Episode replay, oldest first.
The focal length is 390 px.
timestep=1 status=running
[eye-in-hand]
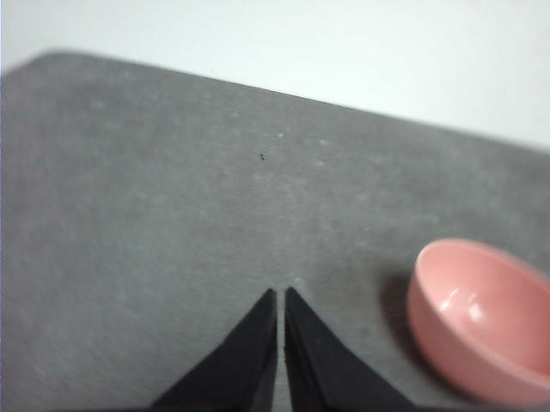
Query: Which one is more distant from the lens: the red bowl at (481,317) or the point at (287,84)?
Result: point at (287,84)
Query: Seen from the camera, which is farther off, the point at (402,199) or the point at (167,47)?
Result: point at (167,47)
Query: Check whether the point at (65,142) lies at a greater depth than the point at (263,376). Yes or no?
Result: Yes
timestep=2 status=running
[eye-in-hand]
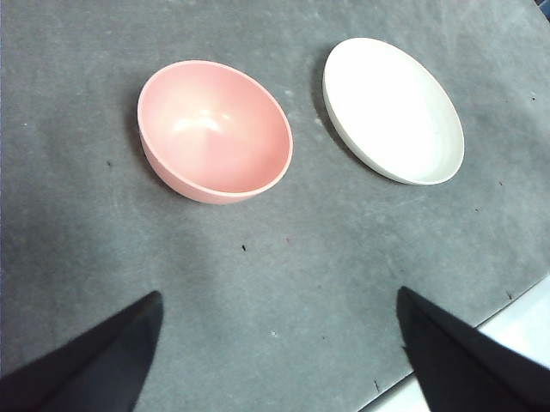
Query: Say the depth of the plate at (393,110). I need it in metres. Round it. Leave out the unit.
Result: 0.49
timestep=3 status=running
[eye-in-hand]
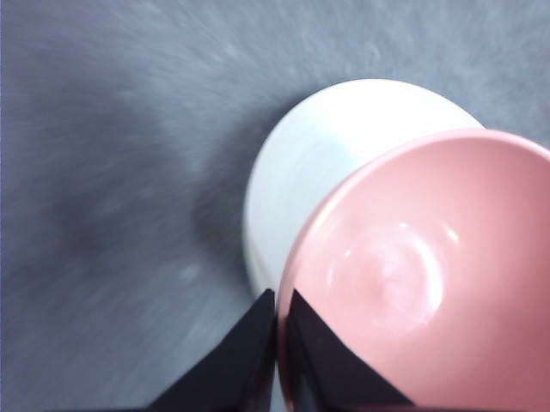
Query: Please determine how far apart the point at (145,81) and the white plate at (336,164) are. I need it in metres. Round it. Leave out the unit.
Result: 0.13
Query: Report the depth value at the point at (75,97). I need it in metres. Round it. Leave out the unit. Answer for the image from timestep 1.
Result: 0.50
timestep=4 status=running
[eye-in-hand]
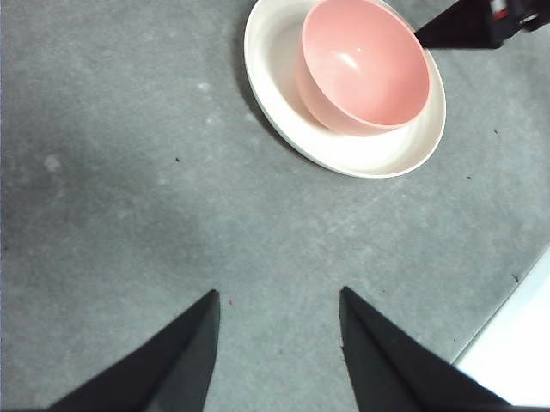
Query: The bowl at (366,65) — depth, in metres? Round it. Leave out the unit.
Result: 0.37
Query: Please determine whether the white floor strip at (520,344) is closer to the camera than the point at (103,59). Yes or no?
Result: No
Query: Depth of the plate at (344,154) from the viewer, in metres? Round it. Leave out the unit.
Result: 0.34
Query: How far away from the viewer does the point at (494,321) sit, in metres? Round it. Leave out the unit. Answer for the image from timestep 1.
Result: 0.30
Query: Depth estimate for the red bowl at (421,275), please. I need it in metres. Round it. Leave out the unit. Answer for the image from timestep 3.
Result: 0.17
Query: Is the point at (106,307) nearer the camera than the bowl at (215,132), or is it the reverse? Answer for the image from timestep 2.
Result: point at (106,307)
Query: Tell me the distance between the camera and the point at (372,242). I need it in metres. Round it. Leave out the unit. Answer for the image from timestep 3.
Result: 0.17
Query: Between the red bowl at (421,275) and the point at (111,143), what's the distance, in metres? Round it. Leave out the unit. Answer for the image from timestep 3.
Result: 0.18
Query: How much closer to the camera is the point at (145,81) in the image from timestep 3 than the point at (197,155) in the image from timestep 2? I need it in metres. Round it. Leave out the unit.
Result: 0.09
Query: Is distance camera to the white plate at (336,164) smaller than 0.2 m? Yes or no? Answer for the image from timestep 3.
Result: No
